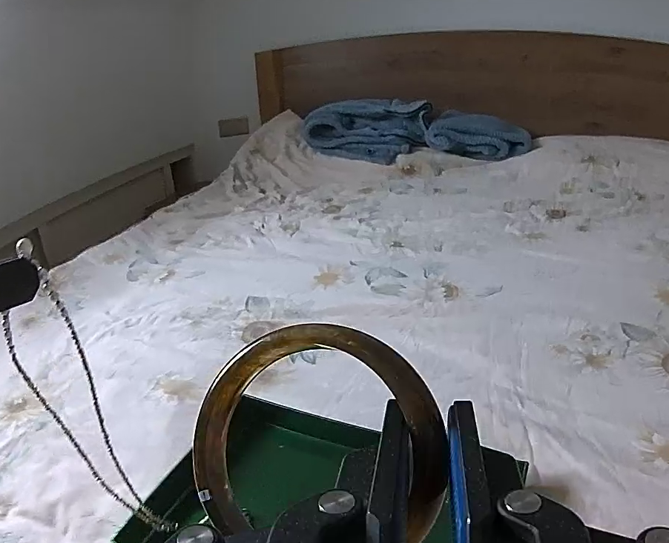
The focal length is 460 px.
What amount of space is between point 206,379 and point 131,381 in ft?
0.385

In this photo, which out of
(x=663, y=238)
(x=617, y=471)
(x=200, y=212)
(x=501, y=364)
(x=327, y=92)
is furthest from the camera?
(x=327, y=92)

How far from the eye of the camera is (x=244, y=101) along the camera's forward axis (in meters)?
2.001

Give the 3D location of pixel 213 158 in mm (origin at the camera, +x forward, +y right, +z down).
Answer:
(2189, -615, -556)

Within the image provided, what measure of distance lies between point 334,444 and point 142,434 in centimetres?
23.2

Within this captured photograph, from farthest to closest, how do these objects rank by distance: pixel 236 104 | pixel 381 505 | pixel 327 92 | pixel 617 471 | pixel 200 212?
1. pixel 236 104
2. pixel 327 92
3. pixel 200 212
4. pixel 617 471
5. pixel 381 505

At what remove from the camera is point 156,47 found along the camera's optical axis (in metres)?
1.822

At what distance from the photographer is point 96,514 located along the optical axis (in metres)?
0.370

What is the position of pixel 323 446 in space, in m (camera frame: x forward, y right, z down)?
(0.431, -0.015, 0.172)

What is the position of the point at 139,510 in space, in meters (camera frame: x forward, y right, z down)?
(0.340, -0.184, 0.204)

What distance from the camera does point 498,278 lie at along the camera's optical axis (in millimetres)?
704

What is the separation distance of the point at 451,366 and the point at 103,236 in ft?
5.412

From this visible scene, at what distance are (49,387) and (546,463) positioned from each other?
66.5 centimetres

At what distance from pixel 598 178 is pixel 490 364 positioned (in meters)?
0.900

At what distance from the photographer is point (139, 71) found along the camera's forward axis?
69.17 inches

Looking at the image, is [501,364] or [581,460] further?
[501,364]

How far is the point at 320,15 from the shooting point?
5.628 ft

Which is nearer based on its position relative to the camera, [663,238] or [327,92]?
[663,238]

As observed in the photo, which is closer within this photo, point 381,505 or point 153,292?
point 381,505

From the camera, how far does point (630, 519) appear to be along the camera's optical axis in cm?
27.6

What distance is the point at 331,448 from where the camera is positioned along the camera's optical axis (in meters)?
0.427

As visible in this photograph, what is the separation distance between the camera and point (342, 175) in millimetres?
1411

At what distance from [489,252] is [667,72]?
49.40 inches
